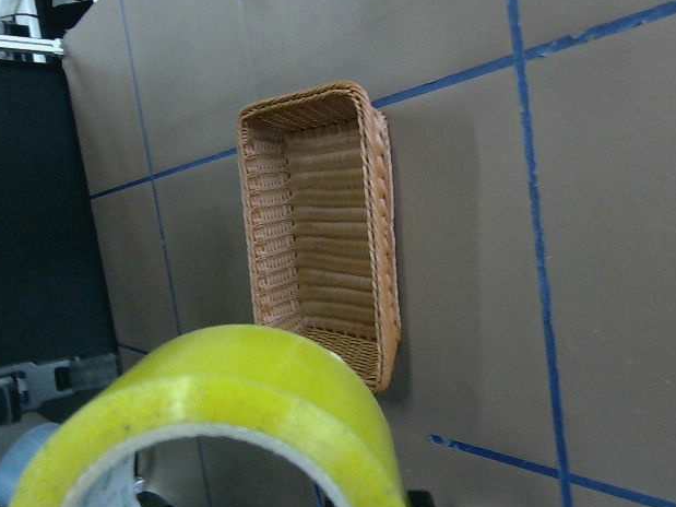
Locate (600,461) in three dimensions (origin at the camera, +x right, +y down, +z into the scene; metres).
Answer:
(0.238, 0.189, 0.460)

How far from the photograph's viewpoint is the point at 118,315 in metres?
1.325

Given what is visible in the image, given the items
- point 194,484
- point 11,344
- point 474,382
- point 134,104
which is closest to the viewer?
point 474,382

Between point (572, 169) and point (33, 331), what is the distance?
51.30 inches

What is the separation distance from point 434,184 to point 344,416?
0.450 metres

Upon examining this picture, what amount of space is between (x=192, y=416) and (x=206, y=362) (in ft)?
0.041

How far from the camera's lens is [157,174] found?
1019 millimetres

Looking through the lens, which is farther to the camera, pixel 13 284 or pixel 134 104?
pixel 13 284

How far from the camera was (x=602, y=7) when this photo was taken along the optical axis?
39.7 cm

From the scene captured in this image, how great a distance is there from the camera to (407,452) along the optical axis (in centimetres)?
63.4

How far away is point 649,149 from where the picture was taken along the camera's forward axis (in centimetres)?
39.1

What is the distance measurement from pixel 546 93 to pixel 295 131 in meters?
0.339

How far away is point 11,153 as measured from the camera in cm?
123.7

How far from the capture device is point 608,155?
1.354ft

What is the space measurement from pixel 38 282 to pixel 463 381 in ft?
3.770

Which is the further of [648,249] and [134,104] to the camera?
[134,104]

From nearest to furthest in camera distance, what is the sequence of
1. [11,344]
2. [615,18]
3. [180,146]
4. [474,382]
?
[615,18] → [474,382] → [180,146] → [11,344]

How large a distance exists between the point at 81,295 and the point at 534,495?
1208 millimetres

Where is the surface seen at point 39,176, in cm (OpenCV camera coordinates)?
(-75.7, -19.6, 127.6)

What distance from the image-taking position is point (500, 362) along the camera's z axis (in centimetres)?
51.7

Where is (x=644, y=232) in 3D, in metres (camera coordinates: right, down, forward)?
(0.245, -0.017, 0.403)

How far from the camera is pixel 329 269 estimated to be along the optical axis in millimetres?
672

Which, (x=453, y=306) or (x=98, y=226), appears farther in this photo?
(x=98, y=226)
